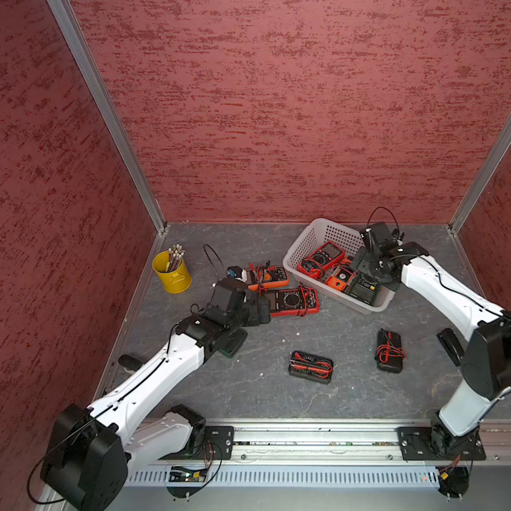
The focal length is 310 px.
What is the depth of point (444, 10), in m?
0.724
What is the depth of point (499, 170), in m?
1.022
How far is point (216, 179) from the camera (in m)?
1.101
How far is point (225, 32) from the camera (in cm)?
75.6
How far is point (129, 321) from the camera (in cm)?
101.2
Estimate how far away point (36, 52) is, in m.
0.671
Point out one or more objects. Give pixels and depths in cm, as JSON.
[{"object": "yellow metal pen cup", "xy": [178, 281], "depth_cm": 97.2}, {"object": "pens in cup", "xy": [176, 252], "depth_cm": 91.2}]
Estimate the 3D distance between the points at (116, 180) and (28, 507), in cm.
83.3
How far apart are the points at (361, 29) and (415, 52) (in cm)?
15.6
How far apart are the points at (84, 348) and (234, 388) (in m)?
0.415
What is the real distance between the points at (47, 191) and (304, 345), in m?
0.754
